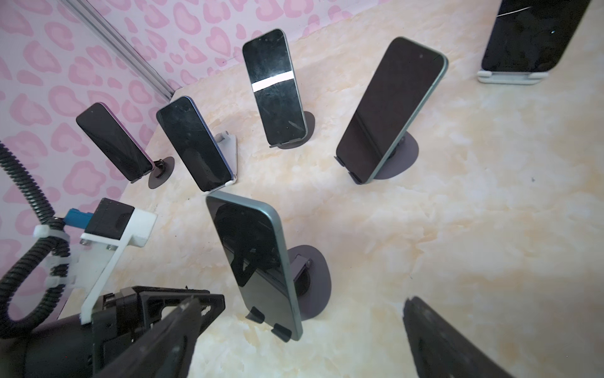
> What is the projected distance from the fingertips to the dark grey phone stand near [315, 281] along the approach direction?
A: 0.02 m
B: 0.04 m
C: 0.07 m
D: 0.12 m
D
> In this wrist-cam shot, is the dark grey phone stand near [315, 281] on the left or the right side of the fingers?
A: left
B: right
B
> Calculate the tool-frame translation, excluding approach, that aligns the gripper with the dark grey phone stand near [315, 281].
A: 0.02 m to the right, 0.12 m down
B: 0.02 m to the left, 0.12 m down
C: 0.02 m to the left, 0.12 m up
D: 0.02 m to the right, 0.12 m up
A
